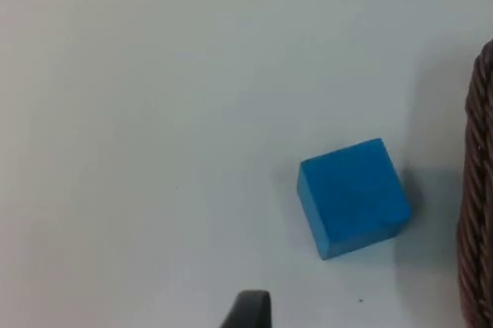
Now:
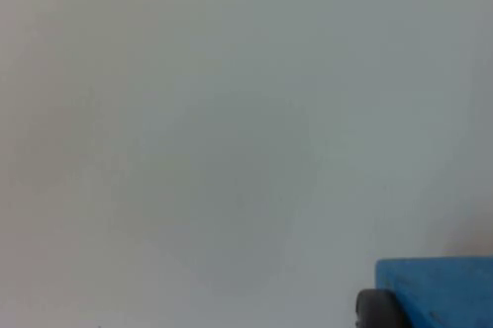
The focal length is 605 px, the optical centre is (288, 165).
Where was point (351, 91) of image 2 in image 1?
out of view
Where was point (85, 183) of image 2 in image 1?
[138, 99]
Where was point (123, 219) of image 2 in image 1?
[172, 115]
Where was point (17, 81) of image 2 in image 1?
[71, 46]
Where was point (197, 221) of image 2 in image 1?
[224, 103]
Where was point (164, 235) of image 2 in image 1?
[204, 118]
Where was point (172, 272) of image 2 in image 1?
[217, 140]
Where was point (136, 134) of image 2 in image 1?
[163, 58]
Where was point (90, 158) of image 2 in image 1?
[136, 82]
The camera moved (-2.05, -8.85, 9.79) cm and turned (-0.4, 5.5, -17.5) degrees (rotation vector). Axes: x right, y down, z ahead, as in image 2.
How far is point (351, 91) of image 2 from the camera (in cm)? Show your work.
In image 1: out of view, so can't triangulate
Estimated depth ≈ 33.9 cm
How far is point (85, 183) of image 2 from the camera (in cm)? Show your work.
In image 1: (138, 99)
Lens distortion: small
With the camera's turn undone = (138, 99) rotated by (0.4, -5.5, 17.5) degrees = (104, 41)
Disparity in y = 41 − 183 = -142 px
Pixels from centre = 41 − 165 = -124 px
Depth = (focal length × move down − pixels from centre × move ahead) / disparity = (605 × (-8.85) − (-124) × 9.79) / (-142) = (-5354.25 − (-1213.96)) / (-142) = -4140.29 / (-142) = 29.2 cm
